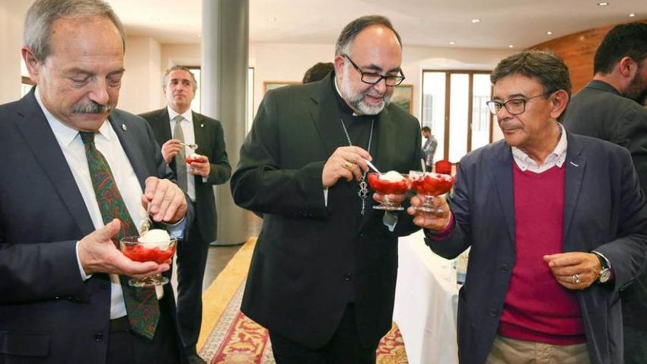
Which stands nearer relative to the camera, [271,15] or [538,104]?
[538,104]

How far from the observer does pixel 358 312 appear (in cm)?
189

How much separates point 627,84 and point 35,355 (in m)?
2.84

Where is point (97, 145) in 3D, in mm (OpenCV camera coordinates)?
(-724, -118, 1581)

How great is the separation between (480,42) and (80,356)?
1378 cm

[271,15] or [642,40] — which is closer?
[642,40]

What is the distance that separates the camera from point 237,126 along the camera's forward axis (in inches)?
289

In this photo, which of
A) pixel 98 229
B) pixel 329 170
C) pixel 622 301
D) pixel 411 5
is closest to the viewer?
pixel 98 229

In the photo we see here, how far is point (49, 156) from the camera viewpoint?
4.46 feet

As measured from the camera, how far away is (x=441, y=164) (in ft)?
47.9

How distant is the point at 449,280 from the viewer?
8.49 feet

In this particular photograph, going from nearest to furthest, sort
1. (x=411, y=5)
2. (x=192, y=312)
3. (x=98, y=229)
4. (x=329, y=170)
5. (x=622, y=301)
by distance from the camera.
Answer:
(x=98, y=229) < (x=329, y=170) < (x=622, y=301) < (x=192, y=312) < (x=411, y=5)

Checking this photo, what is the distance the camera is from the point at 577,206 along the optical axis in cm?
177

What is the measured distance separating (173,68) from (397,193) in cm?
258

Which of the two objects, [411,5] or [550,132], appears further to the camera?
[411,5]

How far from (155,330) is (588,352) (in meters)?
1.51

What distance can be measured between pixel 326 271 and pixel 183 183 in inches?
74.0

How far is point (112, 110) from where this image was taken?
5.45 feet

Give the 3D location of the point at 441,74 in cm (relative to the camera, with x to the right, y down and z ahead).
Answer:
(364, -331, 1520)

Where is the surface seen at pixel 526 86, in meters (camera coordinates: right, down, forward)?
(0.77, -0.36, 1.87)

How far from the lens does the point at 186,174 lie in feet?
11.3

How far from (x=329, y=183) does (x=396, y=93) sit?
1314cm

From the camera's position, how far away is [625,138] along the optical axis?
7.58ft
